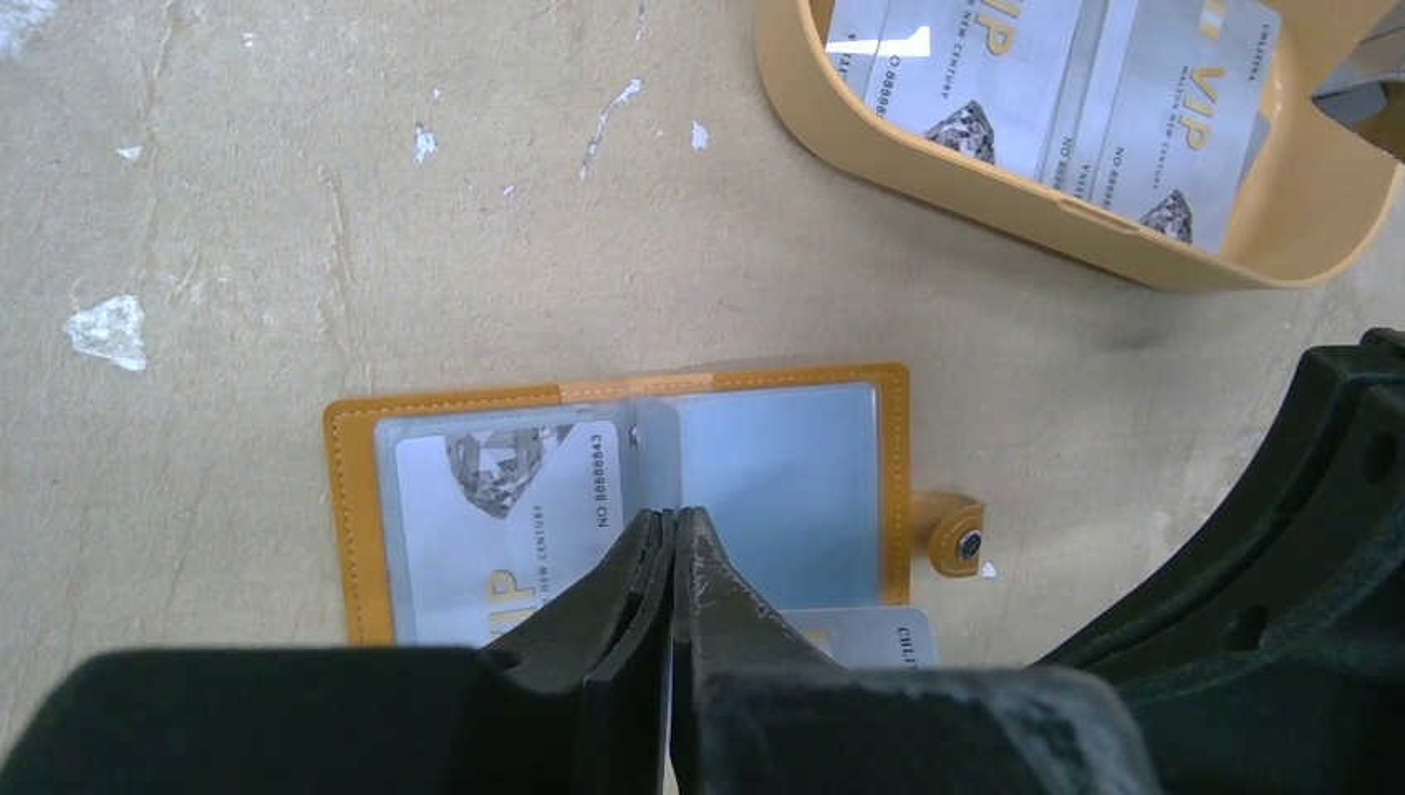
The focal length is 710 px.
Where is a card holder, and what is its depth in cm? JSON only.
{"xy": [494, 481], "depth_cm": 17.8}
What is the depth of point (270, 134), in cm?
16.9
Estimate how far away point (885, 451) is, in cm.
21.0
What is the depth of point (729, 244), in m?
0.20
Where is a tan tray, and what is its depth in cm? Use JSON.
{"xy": [1324, 181], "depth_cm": 21.9}
